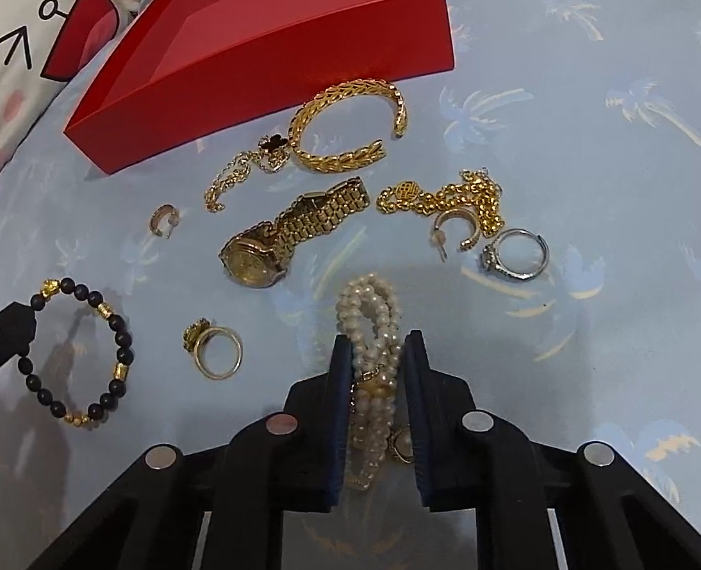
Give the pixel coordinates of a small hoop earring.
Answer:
(164, 220)

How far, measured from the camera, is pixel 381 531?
107 mm

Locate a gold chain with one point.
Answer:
(443,199)

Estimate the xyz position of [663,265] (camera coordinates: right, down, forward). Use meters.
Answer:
(0.112, -0.004, 0.110)

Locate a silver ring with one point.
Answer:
(514, 254)

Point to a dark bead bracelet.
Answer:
[85,351]

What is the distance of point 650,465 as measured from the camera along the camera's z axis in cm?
8.8

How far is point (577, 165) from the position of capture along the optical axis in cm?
13.8

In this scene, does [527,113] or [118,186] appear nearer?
[527,113]

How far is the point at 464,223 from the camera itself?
0.468 ft

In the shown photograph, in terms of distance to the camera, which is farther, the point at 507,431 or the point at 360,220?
the point at 360,220

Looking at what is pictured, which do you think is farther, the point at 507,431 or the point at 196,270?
the point at 196,270

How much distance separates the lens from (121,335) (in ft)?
0.541

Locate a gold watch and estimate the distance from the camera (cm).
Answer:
(286, 233), 15.4 cm

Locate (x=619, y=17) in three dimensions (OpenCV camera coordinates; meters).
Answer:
(0.168, -0.166, 0.164)

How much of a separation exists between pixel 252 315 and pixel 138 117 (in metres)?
0.144

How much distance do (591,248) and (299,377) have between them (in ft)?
0.373

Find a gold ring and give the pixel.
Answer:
(213, 349)

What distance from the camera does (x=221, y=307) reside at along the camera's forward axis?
0.159 m

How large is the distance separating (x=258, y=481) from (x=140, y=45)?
1.164 ft

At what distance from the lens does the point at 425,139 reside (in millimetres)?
165

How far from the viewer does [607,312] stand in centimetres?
11.3

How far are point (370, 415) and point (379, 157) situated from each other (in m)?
0.108
